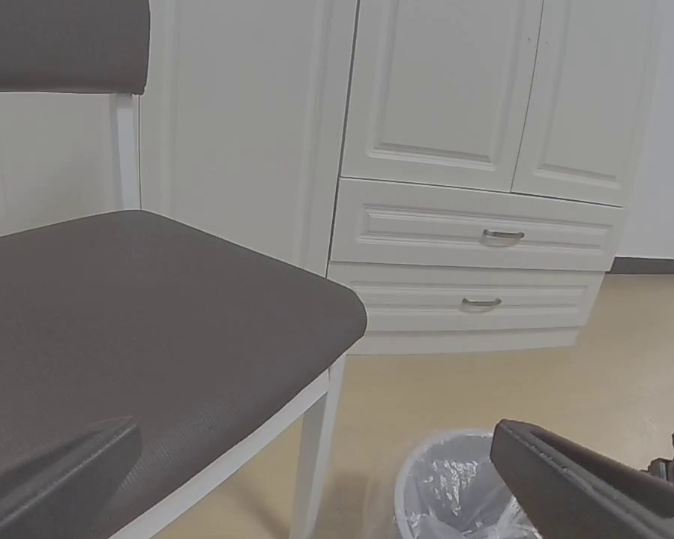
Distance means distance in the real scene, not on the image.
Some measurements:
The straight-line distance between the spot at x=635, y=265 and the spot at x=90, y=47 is 2.308 meters.
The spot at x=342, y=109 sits 0.708 meters from the camera.
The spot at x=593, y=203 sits 0.881 meters from the camera.
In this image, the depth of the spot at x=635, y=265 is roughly 1.737 meters.
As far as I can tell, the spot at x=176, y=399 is 0.198 meters from the camera.
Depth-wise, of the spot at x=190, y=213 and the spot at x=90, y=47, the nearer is the spot at x=90, y=47.
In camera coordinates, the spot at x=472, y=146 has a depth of 0.779 meters.
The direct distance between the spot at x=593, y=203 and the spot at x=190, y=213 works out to 0.962 meters.
